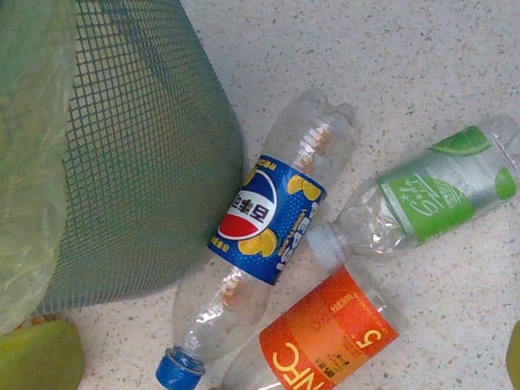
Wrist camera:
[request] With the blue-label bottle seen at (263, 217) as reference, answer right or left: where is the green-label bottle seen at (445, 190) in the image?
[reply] right
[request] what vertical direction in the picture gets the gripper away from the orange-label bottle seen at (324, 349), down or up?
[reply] up
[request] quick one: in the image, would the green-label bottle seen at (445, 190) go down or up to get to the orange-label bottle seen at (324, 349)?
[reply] down
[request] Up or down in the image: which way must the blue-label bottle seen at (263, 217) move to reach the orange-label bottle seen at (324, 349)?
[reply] down
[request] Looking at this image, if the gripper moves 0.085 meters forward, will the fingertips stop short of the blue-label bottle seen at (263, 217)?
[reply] yes
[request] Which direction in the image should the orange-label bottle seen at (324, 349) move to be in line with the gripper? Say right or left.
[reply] left
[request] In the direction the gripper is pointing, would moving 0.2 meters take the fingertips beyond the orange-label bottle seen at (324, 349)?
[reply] yes
